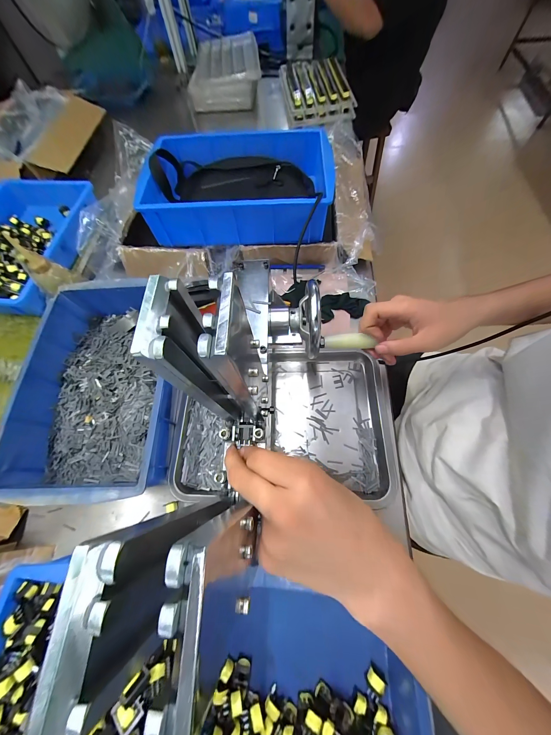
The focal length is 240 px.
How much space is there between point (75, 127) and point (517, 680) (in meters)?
1.493

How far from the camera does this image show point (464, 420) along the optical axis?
364mm

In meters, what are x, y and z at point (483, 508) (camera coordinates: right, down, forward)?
(0.279, 0.189, 0.324)

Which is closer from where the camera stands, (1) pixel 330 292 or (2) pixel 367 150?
(1) pixel 330 292

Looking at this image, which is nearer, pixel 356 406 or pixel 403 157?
pixel 356 406

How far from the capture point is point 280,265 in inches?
20.88

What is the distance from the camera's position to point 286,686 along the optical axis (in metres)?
0.296

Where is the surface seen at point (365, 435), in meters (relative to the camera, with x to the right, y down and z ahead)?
(0.146, 0.111, 0.393)

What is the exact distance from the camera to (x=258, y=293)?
1.043 feet

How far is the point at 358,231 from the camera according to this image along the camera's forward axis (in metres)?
0.510

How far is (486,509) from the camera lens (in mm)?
321

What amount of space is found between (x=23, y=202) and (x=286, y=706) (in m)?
1.105

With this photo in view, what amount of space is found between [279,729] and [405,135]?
3021mm

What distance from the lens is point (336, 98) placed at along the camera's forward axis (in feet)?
2.439

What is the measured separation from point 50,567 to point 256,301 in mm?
416

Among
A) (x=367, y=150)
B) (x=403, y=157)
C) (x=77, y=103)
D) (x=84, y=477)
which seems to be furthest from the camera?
(x=403, y=157)

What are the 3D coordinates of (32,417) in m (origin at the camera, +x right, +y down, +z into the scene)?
(-0.395, 0.081, 0.393)

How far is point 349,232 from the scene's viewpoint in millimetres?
502

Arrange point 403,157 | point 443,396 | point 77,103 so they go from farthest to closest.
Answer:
point 403,157 → point 77,103 → point 443,396

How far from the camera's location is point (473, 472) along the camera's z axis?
0.322 metres

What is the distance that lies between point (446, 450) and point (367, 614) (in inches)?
10.65

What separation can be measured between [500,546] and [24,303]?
2.905 feet

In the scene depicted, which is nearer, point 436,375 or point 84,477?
point 84,477
